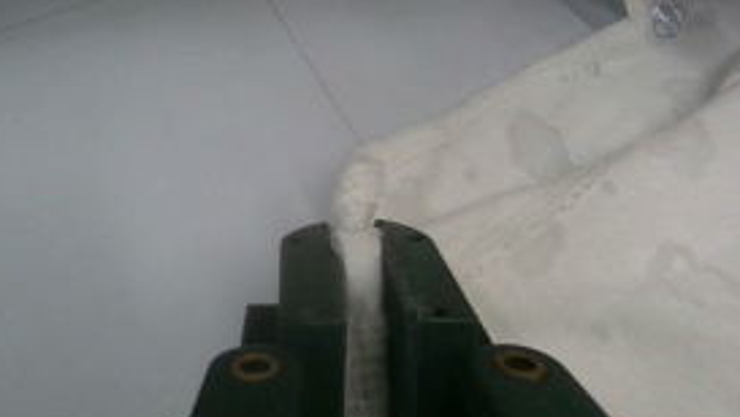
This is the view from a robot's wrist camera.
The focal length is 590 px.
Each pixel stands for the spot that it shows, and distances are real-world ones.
Pixel (82,128) lies at a distance from pixel (158,342) of about 2.3 in.
Between pixel (82,128) and pixel (445,337), the more distant from the lens is pixel (82,128).
The z-distance from the camera to pixel (473,44) is 6.4 in.
From the viewpoint of this photo, pixel (326,1) is 6.5 in away.
The estimated depth of pixel (158,342) from the camera is 4.6 in.
